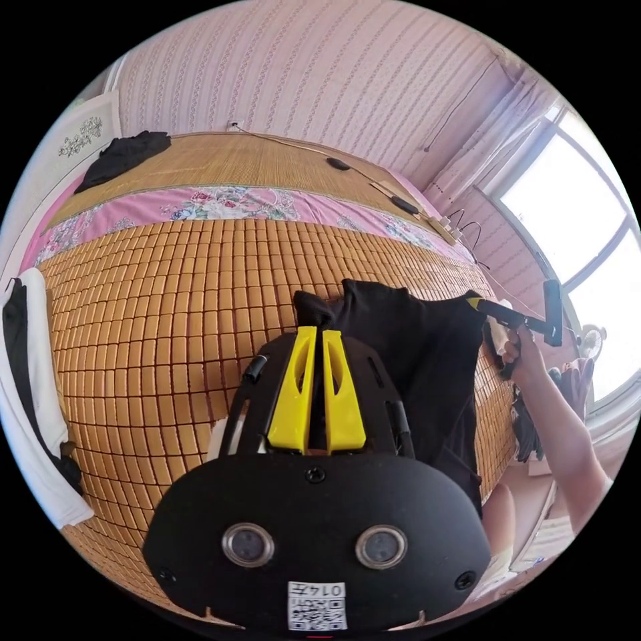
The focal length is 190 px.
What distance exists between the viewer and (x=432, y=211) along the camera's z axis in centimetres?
101.5

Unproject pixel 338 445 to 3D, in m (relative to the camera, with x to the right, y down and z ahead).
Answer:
(0.005, 0.043, 0.060)

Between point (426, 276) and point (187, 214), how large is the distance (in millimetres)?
705

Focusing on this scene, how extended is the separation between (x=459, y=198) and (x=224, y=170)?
1919 millimetres

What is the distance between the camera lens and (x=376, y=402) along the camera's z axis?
0.074m

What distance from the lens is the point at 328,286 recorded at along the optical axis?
369mm

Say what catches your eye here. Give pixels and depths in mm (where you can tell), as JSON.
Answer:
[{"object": "pink floral sheet", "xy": [220, 203], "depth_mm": 379}, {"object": "black long sleeve", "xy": [427, 360]}, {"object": "bed", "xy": [167, 320], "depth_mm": 229}]

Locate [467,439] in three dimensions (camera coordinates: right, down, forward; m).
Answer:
(0.330, 0.258, 0.304)

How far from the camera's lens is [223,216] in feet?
1.185

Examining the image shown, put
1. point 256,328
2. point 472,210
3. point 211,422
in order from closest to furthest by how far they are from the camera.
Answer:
point 211,422 → point 256,328 → point 472,210

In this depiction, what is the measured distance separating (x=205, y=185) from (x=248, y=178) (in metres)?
0.145

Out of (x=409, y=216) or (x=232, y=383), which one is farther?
(x=409, y=216)

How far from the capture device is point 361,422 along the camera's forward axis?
0.217ft

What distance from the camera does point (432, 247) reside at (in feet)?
2.267

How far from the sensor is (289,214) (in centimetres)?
43.9

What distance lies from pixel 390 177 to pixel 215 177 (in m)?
1.235

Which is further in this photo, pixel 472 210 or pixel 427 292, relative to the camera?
pixel 472 210

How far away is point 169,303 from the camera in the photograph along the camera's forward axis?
241 millimetres
